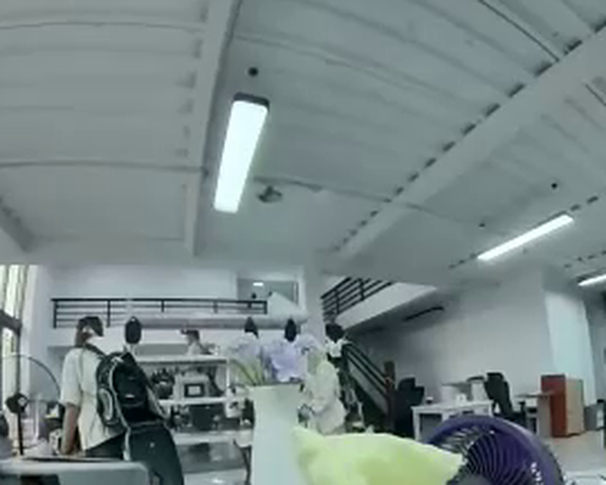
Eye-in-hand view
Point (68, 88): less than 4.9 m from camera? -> yes
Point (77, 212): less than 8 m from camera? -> yes
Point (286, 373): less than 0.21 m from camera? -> no
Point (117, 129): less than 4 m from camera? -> yes
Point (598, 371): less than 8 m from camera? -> yes
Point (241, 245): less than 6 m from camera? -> yes
